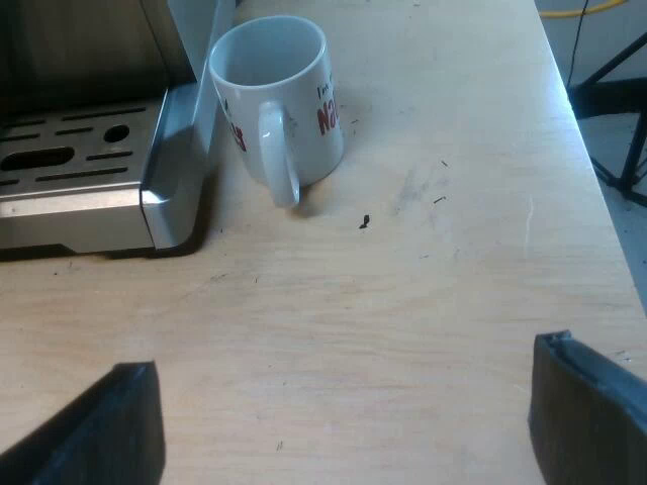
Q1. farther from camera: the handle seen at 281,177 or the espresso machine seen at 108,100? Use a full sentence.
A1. Between the handle seen at 281,177 and the espresso machine seen at 108,100, the one lying at greater depth is the espresso machine.

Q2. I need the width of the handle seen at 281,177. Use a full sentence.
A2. Measured across, the handle seen at 281,177 comes to 1.8 cm.

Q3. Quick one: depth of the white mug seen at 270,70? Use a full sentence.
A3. From where the picture was taken, the white mug seen at 270,70 is about 46.3 cm away.

